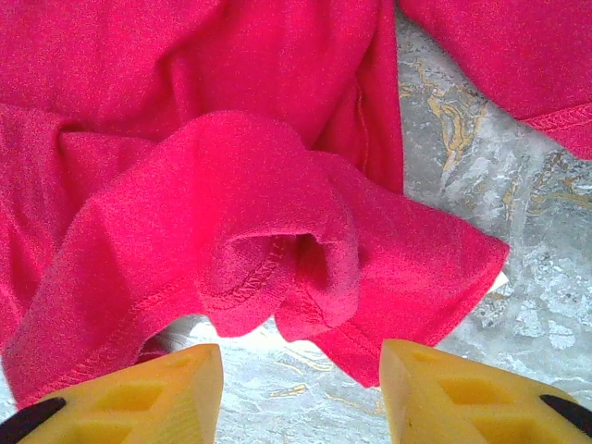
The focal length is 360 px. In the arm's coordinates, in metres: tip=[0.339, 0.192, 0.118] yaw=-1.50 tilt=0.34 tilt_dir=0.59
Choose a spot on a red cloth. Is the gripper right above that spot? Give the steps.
Red cloth: pixel (202, 153)
Spot straight below the gripper: (316, 312)
Offset right in the picture ≈ -0.040 m
Offset up in the picture ≈ 0.055 m
Picture right, in the arm's axes = (cos(yaw), sin(yaw)) = (cos(-1.50), sin(-1.50)) = (0.071, -0.997)
Picture up, in the arm's axes = (-sin(yaw), cos(yaw)) = (0.997, 0.071)
Move = offset right · picture right + offset up · picture up = -0.040 · (0.071, -0.997) + 0.055 · (0.997, 0.071) = (0.052, 0.044) m
New position = tip + move = (0.339, 0.192) + (0.052, 0.044) = (0.391, 0.236) m
Distance to move = √(0.052² + 0.044²) = 0.068 m
Lined up (within 0.02 m)? 0.068 ≥ 0.02, so no
